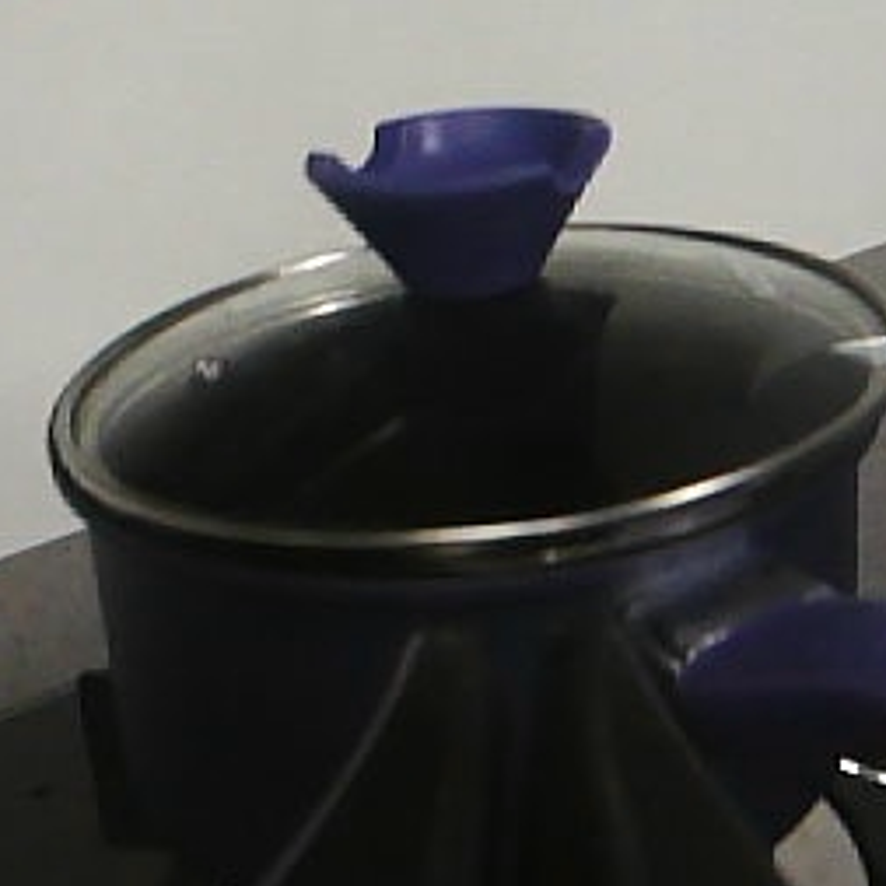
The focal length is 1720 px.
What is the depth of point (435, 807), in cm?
8.6
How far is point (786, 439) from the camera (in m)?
0.300
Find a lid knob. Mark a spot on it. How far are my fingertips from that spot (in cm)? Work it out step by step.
Where the fingertips would meet: at (513, 753), depth: about 11.6 cm
Lid knob: at (460, 194), depth: about 31.1 cm
Forward = object depth - fingertip depth = 31.1 - 11.6 = 19.5 cm
Right of the fingertips: about -1.0 cm
Down from the fingertips: about -4.5 cm
Straight-line distance = sqrt(forward^2 + right^2 + down^2) = sqrt(19.5^2 + (-1.0)^2 + (-4.5)^2) = 20.0 cm
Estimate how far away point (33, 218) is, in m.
0.553
